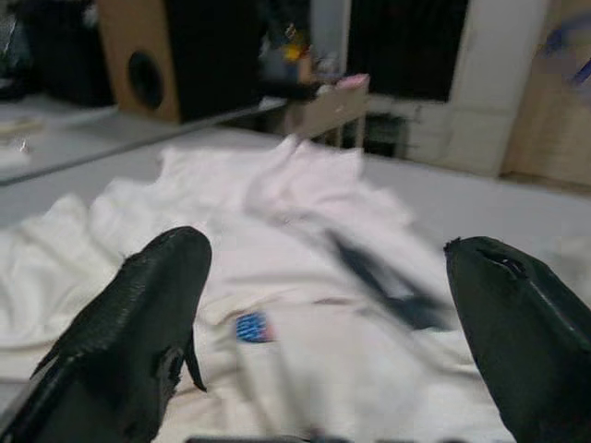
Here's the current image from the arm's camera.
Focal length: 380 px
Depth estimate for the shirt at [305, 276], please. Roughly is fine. About 28 cm.
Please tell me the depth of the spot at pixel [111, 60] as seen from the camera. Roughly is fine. About 84 cm.
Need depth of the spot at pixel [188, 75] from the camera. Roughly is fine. About 77 cm.
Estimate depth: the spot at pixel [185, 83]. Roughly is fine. About 77 cm.
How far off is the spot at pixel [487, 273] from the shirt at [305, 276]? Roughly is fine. About 20 cm.
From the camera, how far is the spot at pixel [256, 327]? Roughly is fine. About 22 cm.
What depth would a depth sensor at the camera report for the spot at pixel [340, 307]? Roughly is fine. About 25 cm.
